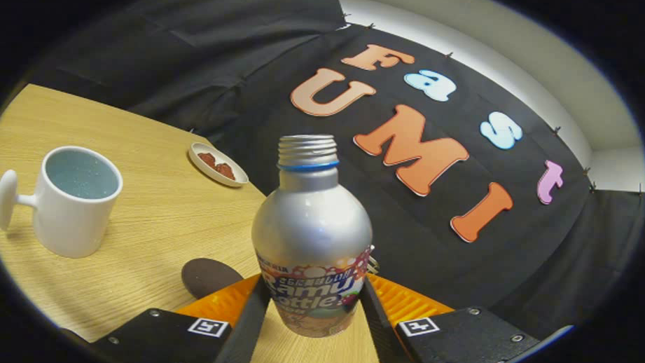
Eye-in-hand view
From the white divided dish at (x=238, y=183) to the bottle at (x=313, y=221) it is 53cm.
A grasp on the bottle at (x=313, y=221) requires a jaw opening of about 6cm.
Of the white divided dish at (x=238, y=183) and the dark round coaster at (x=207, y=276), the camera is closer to the dark round coaster.
